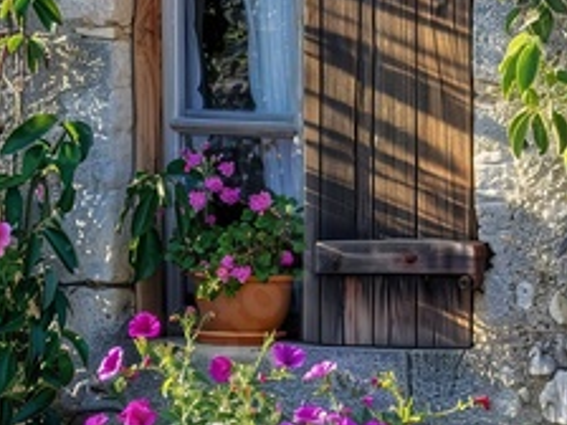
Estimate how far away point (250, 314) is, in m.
5.30
